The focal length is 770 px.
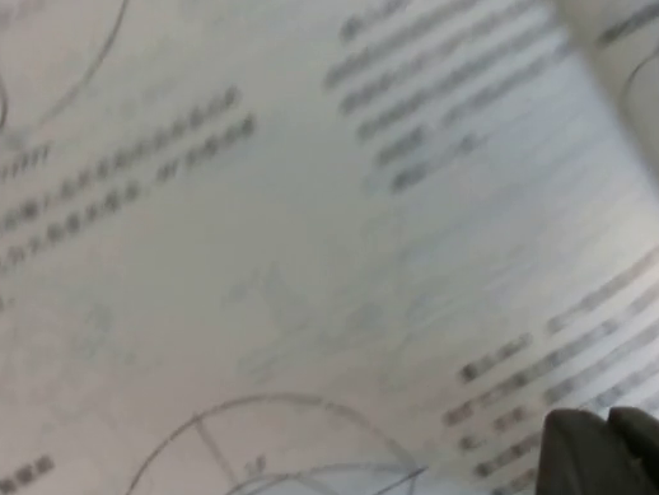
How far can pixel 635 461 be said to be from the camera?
0.095 m

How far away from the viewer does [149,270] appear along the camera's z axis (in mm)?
132

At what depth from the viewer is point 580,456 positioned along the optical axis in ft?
0.314

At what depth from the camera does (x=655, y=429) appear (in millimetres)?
104

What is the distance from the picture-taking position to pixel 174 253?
0.133 m
